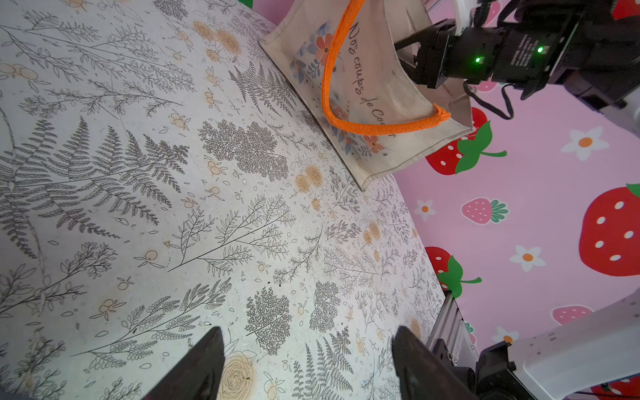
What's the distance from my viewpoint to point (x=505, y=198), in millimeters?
about 544 millimeters
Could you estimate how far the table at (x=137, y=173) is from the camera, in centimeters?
about 20.5 centimeters
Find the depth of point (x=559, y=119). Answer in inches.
about 18.6 inches
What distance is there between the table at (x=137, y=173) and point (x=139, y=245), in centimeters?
about 6.3 centimeters
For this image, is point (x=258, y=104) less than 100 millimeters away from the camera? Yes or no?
no
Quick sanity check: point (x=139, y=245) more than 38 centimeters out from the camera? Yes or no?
no
